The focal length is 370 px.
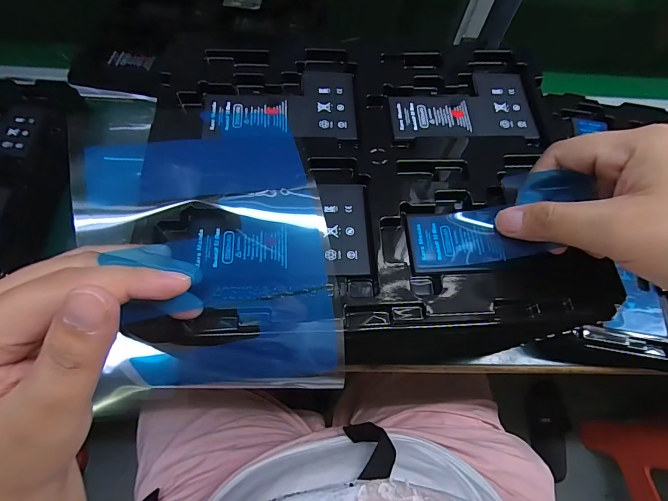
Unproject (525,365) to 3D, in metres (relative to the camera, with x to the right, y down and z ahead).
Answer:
(0.174, 0.105, 0.336)

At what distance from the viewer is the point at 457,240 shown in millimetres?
221

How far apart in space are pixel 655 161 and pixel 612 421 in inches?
42.62

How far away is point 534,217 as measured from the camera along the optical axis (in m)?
0.191

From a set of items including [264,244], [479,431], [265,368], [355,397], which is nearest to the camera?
[264,244]

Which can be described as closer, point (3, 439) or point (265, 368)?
point (3, 439)

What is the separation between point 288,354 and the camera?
307 mm

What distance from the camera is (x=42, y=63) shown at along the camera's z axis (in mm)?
463

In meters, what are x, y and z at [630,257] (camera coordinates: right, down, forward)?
(0.128, 0.003, 0.159)

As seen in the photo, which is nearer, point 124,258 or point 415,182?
point 124,258

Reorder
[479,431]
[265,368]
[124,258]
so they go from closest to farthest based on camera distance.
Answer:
[124,258] → [265,368] → [479,431]

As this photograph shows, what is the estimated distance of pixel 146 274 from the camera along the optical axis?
15.5 cm

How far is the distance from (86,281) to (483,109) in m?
0.262

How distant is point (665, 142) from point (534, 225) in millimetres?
61

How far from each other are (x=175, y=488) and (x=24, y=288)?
1.253 feet

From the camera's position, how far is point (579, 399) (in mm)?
1018

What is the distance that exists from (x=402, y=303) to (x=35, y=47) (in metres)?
0.598

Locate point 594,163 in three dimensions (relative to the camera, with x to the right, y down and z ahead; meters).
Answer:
(0.125, -0.042, 0.178)

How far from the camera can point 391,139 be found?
24.9 cm

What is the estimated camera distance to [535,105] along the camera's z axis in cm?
26.5

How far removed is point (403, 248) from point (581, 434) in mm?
1129

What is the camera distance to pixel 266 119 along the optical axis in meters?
0.251

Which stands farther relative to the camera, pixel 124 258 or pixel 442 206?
pixel 442 206
